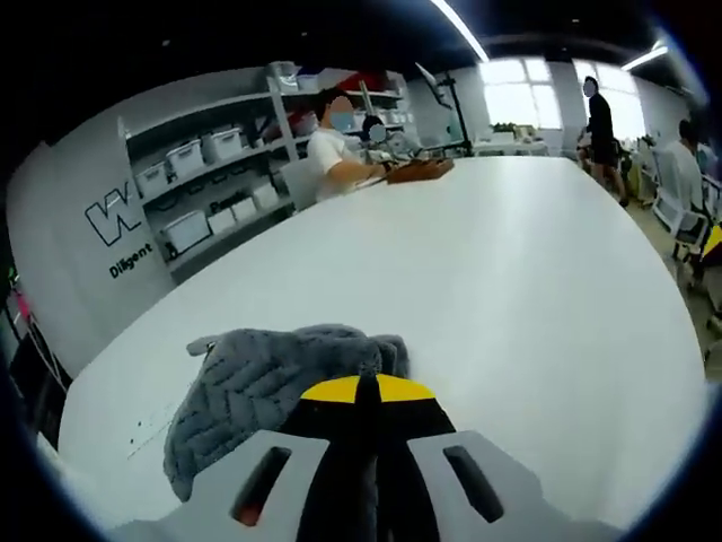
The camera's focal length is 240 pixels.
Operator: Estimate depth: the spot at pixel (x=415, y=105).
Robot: about 441 cm
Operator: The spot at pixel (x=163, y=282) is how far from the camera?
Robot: about 169 cm
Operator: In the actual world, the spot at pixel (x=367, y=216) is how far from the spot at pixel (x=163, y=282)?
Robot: about 223 cm
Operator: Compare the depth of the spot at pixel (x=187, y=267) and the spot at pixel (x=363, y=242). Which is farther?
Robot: the spot at pixel (x=187, y=267)
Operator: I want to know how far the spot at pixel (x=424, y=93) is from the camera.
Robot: about 420 cm
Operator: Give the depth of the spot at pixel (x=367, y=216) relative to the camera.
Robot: about 68 cm
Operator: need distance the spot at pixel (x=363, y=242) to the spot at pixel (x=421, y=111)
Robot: about 541 cm
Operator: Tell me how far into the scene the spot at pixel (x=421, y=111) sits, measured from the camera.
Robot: about 442 cm
